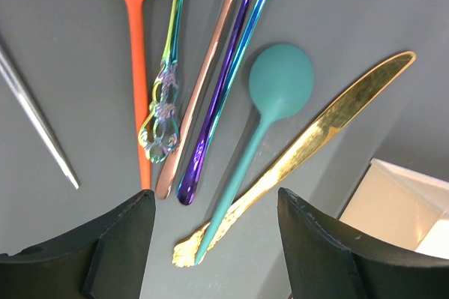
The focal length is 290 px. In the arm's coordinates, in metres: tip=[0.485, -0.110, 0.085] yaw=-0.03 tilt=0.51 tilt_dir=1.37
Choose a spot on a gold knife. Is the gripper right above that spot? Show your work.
Gold knife: at (361, 93)
Spot straight below the gripper: (207, 156)
Gap right in the image ≈ 0.103 m
Gap up in the image ≈ 0.042 m
Image right, in the arm's axes = (cos(yaw), sin(yaw)) = (cos(-0.03), sin(-0.03)) = (1.000, -0.030)
Image up, in the arm's axes = (-sin(yaw), cos(yaw)) = (0.030, 1.000)
Move = gap right × image right + gap up × image up = 0.103 × (1.000, -0.030) + 0.042 × (0.030, 1.000) = (0.104, 0.039) m
Target = tip + move = (0.485, -0.110) + (0.104, 0.039) = (0.589, -0.071) m
Distance to move = √(0.104² + 0.039²) = 0.111 m
Lined up (within 0.02 m)? 0.111 ≥ 0.02, so no
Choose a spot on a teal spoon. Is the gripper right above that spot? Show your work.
Teal spoon: at (281, 75)
Spot straight below the gripper: (207, 156)
Gap right in the image ≈ 0.044 m
Gap up in the image ≈ 0.054 m
Image right, in the arm's axes = (cos(yaw), sin(yaw)) = (cos(-0.03), sin(-0.03)) = (1.000, -0.030)
Image up, in the arm's axes = (-sin(yaw), cos(yaw)) = (0.030, 1.000)
Move = gap right × image right + gap up × image up = 0.044 × (1.000, -0.030) + 0.054 × (0.030, 1.000) = (0.046, 0.053) m
Target = tip + move = (0.485, -0.110) + (0.046, 0.053) = (0.531, -0.057) m
Distance to move = √(0.046² + 0.053²) = 0.070 m
Lined up (within 0.02 m)? 0.070 ≥ 0.02, so no
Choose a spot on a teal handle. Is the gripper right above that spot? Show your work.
Teal handle: at (231, 190)
Spot straight below the gripper: (207, 156)
Gap right in the image ≈ 0.017 m
Gap up in the image ≈ -0.026 m
Image right, in the arm's axes = (cos(yaw), sin(yaw)) = (cos(-0.03), sin(-0.03)) = (1.000, -0.030)
Image up, in the arm's axes = (-sin(yaw), cos(yaw)) = (0.030, 1.000)
Move = gap right × image right + gap up × image up = 0.017 × (1.000, -0.030) + (-0.026) × (0.030, 1.000) = (0.016, -0.027) m
Target = tip + move = (0.485, -0.110) + (0.016, -0.027) = (0.501, -0.137) m
Distance to move = √(0.016² + (-0.027)²) = 0.031 m
Lined up (within 0.02 m)? 0.031 ≥ 0.02, so no
